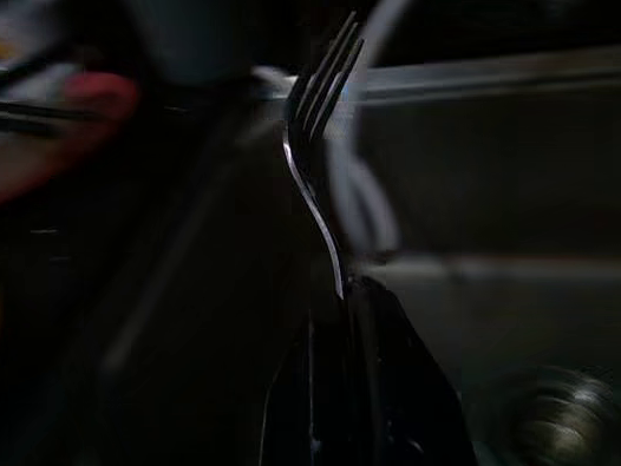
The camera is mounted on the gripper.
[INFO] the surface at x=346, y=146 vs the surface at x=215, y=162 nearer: The surface at x=346, y=146
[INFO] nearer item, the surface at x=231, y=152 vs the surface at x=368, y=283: The surface at x=368, y=283
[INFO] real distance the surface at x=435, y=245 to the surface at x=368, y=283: 13.2in
